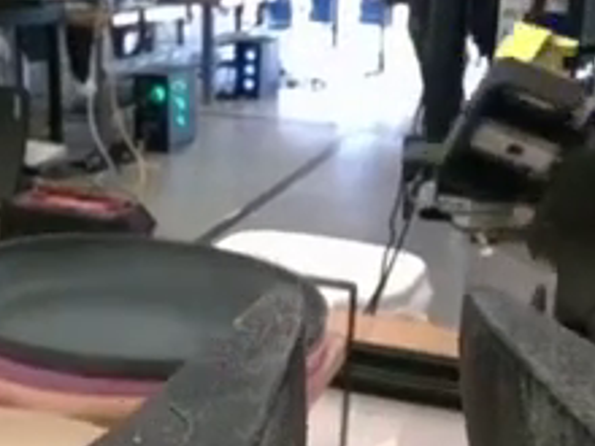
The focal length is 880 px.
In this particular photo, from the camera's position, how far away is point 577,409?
0.071m

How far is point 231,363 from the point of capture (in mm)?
82

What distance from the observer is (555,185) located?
0.313 m

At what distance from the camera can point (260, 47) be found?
516.3 centimetres

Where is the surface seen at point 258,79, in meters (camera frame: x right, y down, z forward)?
(-0.236, -0.861, 5.218)

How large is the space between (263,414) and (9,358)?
32.5 cm

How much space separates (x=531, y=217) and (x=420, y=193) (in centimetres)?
80.8

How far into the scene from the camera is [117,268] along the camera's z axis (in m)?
0.498

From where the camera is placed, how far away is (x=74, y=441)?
14.84 inches

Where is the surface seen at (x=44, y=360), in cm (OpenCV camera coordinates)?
(-10.5, 5.7, 36.7)

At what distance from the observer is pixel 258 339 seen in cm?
8.8

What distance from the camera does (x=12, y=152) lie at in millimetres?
3688

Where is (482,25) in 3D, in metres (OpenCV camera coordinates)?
(0.244, -0.261, 1.144)

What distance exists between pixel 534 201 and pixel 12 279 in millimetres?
276

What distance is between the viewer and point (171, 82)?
177.78 inches
